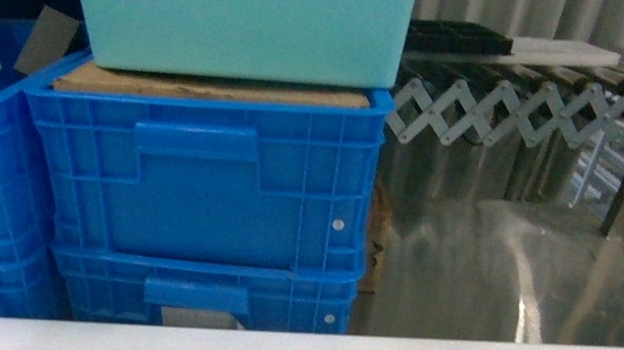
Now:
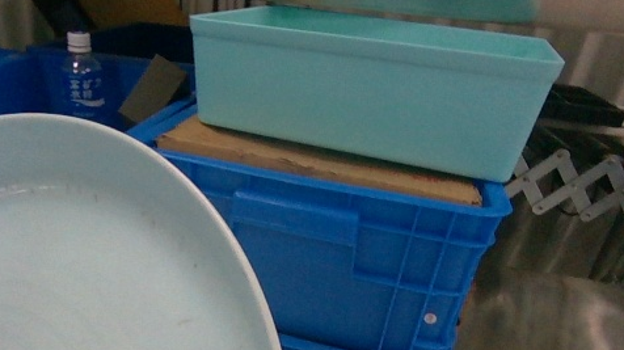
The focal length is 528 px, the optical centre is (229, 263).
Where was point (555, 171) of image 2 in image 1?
[456, 101]
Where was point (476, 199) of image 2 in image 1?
[364, 104]
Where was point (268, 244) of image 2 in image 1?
[175, 173]
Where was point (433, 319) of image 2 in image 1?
[340, 225]
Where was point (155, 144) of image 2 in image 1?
[51, 88]
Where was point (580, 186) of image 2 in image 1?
[479, 113]
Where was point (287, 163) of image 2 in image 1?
[184, 91]
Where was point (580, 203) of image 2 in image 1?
[482, 130]
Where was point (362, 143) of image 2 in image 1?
[255, 66]
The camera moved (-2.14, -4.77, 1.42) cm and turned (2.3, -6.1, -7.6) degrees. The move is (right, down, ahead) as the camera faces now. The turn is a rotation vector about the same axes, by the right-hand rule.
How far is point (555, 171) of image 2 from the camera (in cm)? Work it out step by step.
Match in image 1: (456, 101)
Lens distortion: small
Without the rotation = (456, 101) rotated by (-2.3, 6.1, 7.6) degrees = (542, 152)
Disparity in y = 152 - 171 = -19 px
Pixels from centre = 152 - 263 = -111 px
Depth = (focal length * move down - pixels from centre * move ahead) / disparity = (528 * (-4.77) - (-111) * 1.42) / (-19) = (-2518.56 - (-157.62)) / (-19) = -2360.94 / (-19) = 124.3 cm
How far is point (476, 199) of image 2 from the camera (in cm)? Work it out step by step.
Match in image 1: (364, 104)
Lens distortion: small
Without the rotation = (364, 104) rotated by (-2.3, 6.1, 7.6) degrees = (443, 145)
Disparity in y = 145 - 199 = -54 px
Pixels from centre = 145 - 263 = -118 px
Depth = (focal length * move down - pixels from centre * move ahead) / disparity = (528 * (-4.77) - (-118) * 1.42) / (-54) = (-2518.56 - (-167.56)) / (-54) = -2351 / (-54) = 43.5 cm
